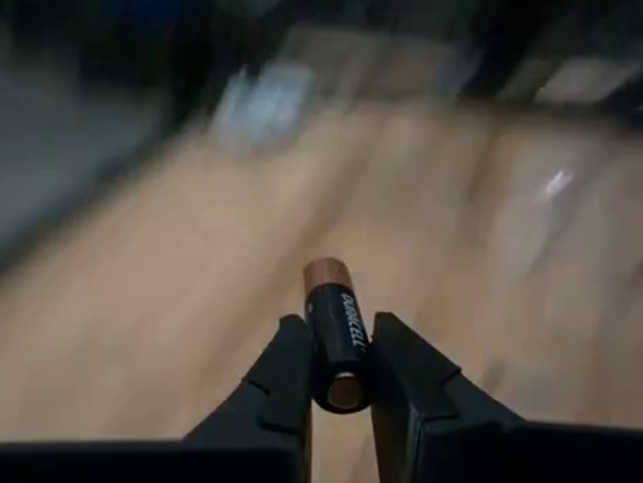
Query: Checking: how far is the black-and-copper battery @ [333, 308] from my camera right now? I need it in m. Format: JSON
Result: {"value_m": 0.105}
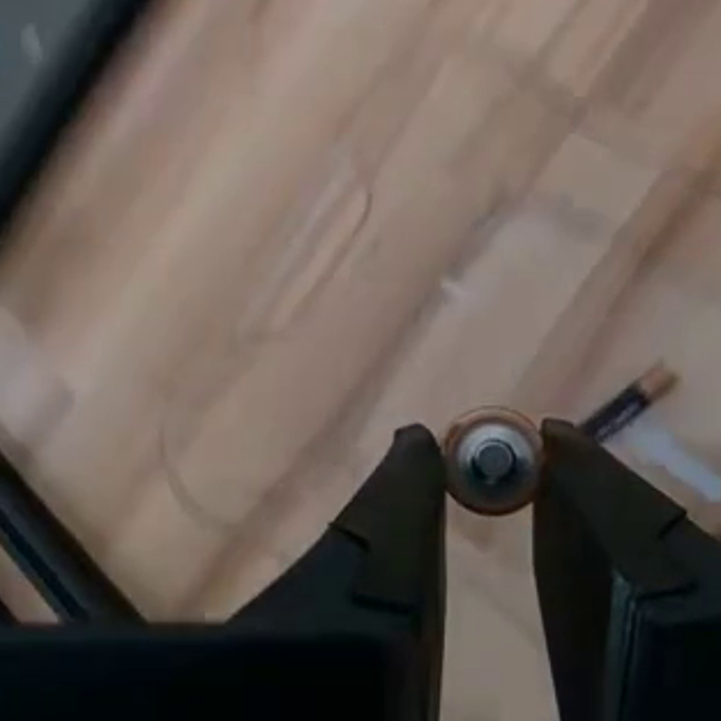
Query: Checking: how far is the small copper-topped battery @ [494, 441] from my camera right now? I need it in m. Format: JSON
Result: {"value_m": 0.094}
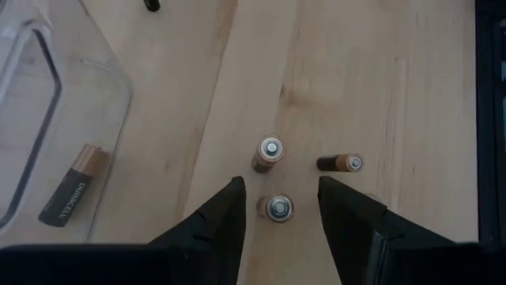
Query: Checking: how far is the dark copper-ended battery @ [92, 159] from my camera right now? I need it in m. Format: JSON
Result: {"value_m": 0.155}
